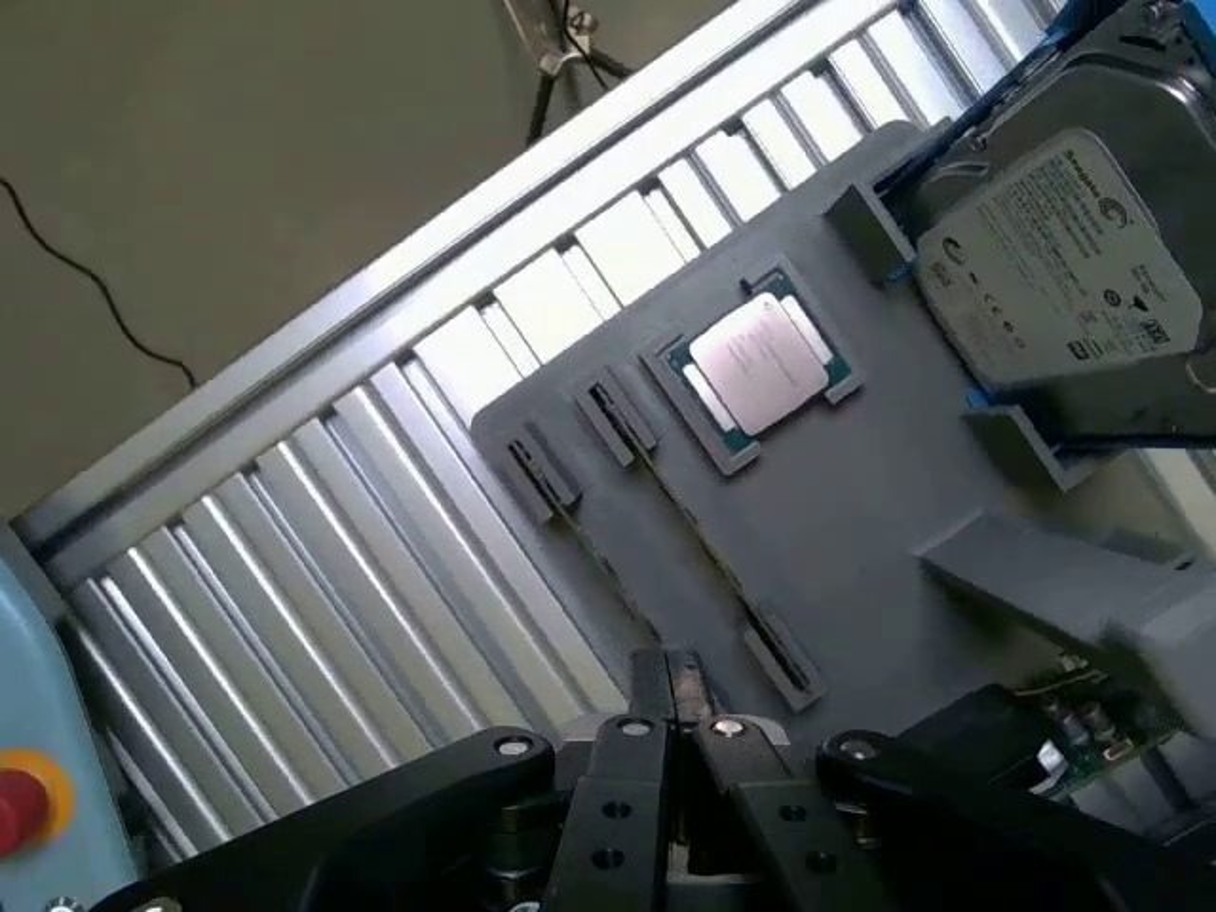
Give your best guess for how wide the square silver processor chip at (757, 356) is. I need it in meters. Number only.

0.043

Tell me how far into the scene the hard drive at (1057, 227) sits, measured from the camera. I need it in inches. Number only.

7.4

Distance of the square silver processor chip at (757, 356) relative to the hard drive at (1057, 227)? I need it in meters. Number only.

0.106

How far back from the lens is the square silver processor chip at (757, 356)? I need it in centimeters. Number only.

27.4

